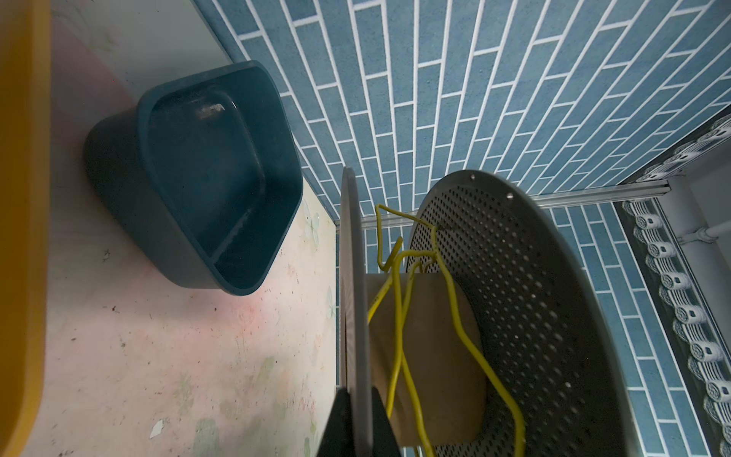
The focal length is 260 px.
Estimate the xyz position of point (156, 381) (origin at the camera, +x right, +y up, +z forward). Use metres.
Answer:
(-0.165, -0.101, 0.212)

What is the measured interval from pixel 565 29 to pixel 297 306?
577mm

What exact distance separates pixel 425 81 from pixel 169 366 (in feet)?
1.611

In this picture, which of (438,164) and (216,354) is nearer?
(216,354)

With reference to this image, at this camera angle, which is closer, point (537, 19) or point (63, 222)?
point (63, 222)

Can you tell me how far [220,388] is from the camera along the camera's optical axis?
28.2 centimetres

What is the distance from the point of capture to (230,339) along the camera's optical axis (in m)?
0.304

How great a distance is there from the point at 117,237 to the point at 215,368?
0.511ft

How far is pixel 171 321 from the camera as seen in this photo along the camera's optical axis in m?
0.230

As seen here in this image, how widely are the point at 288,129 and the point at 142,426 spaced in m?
0.337

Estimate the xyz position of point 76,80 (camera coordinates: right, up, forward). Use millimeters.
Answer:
(-191, 109, 176)

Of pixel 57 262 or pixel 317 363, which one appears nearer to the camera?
pixel 57 262

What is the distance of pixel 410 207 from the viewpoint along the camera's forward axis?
826 mm

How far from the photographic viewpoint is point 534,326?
0.089 meters

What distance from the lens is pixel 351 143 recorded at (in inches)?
21.57

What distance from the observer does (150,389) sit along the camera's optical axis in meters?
0.206

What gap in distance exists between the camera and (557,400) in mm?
79

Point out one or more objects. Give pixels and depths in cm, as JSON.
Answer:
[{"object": "teal bin", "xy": [118, 166], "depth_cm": 15.9}]
